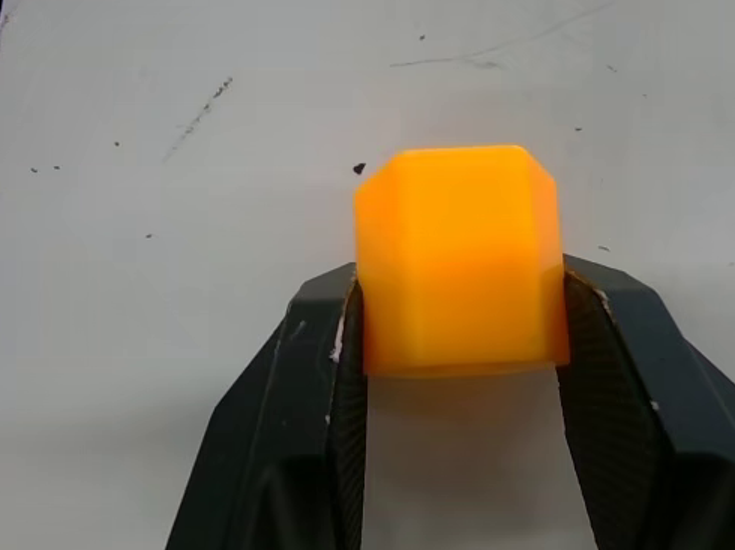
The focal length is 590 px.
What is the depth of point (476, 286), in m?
0.08
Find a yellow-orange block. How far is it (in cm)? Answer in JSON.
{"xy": [462, 255], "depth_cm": 8.1}
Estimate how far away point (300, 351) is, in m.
0.07
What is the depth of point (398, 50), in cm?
11.6
